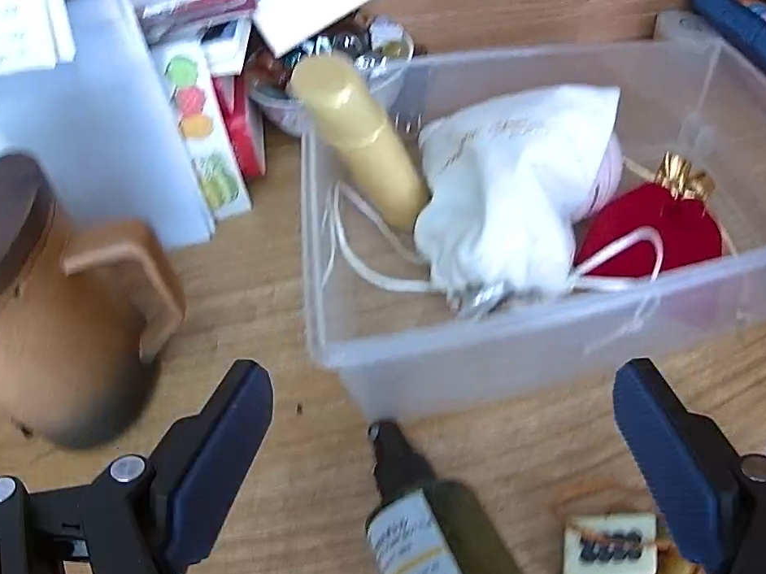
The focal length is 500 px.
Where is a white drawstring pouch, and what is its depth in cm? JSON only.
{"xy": [510, 179], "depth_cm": 18.5}
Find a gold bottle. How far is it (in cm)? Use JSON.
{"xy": [362, 146], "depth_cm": 20.0}
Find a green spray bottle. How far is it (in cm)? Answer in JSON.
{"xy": [444, 545], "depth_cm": 12.6}
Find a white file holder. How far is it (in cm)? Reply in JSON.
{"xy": [102, 131], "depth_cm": 20.6}
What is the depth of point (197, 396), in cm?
20.4
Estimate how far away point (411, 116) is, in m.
0.271
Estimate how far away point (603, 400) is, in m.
0.204
